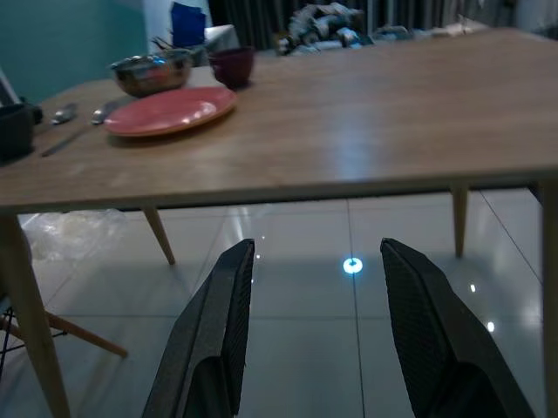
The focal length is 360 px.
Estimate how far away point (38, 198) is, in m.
0.431
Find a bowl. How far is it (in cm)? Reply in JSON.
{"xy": [142, 76], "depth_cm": 71.5}
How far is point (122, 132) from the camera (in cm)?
54.0
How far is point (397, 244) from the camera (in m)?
0.110
